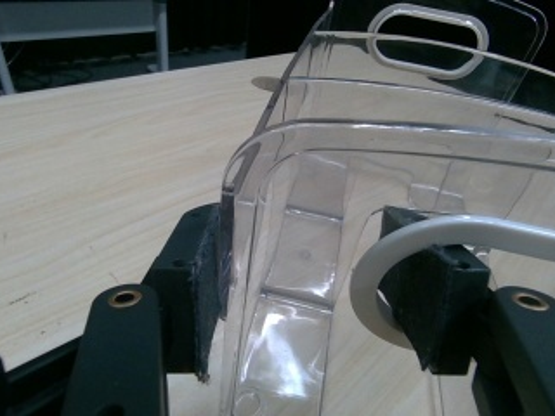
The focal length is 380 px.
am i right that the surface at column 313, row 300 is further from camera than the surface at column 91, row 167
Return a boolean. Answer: False
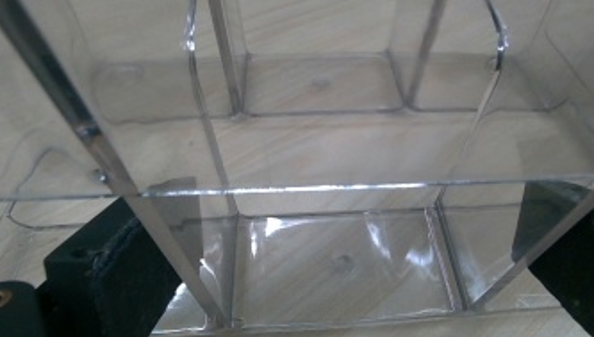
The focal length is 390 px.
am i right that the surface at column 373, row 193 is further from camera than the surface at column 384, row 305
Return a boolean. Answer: True
